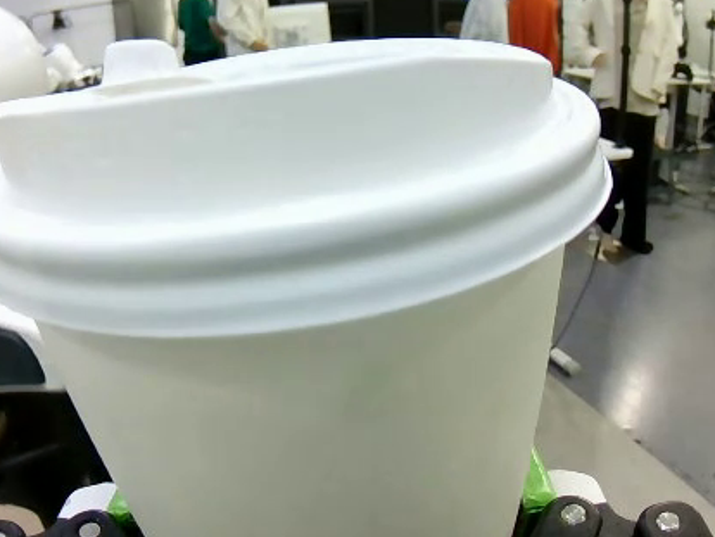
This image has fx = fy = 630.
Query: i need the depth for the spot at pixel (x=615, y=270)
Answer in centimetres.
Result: The camera is 298.2 cm from the spot at pixel (x=615, y=270).
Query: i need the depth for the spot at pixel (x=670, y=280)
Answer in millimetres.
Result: Around 2847 mm.
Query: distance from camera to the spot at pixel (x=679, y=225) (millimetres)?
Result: It's 3506 mm away.
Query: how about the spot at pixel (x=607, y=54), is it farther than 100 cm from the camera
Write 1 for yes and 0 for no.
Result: 1
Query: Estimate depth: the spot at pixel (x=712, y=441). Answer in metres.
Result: Approximately 1.815 m.
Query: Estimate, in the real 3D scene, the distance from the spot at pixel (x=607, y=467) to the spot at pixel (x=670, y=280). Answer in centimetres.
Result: Looks like 144.8 cm.
